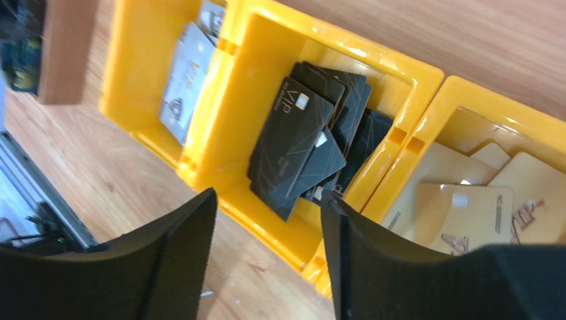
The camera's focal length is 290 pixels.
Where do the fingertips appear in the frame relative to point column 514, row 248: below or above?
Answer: Above
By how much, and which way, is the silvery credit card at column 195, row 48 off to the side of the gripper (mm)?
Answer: Left by 71 millimetres
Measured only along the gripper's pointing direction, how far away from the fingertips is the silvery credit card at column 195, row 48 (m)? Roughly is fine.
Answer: Approximately 0.16 metres
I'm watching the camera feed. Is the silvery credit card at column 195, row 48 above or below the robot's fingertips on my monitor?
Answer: Above
